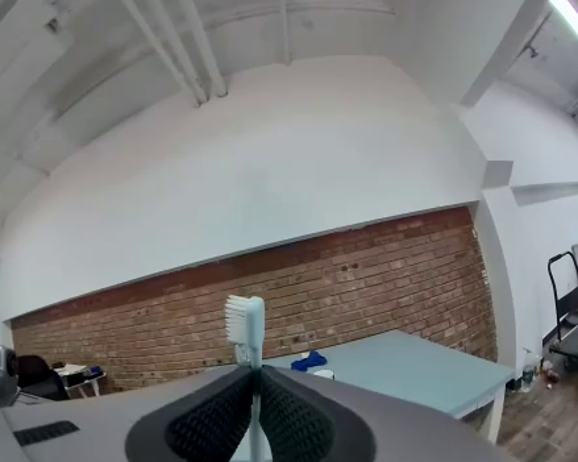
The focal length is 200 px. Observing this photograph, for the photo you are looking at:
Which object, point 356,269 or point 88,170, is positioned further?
point 88,170

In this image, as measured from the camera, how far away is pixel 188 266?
1.14 metres

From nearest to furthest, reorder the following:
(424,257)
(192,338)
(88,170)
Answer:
1. (192,338)
2. (424,257)
3. (88,170)

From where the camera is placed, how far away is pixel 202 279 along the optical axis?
1213mm

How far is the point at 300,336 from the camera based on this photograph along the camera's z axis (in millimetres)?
1116

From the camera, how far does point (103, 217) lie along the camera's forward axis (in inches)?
48.37

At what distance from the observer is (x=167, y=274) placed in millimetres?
1219

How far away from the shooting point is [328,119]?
1442mm

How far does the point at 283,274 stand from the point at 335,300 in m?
0.36

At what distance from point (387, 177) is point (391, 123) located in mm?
525

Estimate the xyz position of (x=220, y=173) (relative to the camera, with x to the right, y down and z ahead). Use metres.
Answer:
(-0.452, -0.405, 1.300)

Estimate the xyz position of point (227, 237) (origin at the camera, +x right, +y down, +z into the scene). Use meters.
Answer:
(-0.371, 0.034, 1.163)

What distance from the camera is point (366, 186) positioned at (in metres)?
1.27

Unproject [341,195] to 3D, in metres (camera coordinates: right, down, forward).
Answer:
(0.325, -0.222, 1.249)

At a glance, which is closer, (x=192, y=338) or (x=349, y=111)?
(x=192, y=338)

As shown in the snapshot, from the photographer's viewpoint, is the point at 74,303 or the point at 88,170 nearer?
the point at 74,303

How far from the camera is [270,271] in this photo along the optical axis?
1.24 m

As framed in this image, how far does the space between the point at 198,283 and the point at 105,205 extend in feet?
3.56

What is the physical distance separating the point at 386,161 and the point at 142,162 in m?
1.83

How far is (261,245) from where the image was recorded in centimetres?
115.4

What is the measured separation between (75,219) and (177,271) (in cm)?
124.7

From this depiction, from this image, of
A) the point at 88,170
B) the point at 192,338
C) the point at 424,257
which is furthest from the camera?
the point at 88,170

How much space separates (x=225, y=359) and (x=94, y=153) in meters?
2.35
